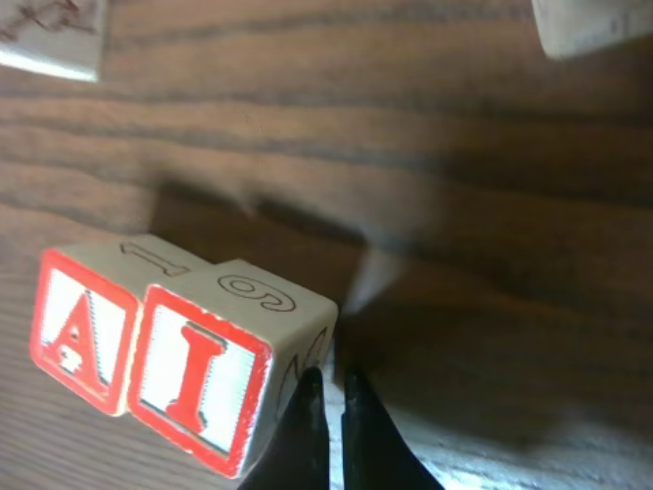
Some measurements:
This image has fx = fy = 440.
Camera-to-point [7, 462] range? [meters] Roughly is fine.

0.16

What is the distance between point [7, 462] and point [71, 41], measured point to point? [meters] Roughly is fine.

0.15

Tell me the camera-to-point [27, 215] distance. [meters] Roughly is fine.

0.14

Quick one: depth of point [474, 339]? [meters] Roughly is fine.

0.09

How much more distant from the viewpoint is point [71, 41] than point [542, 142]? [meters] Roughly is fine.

0.03

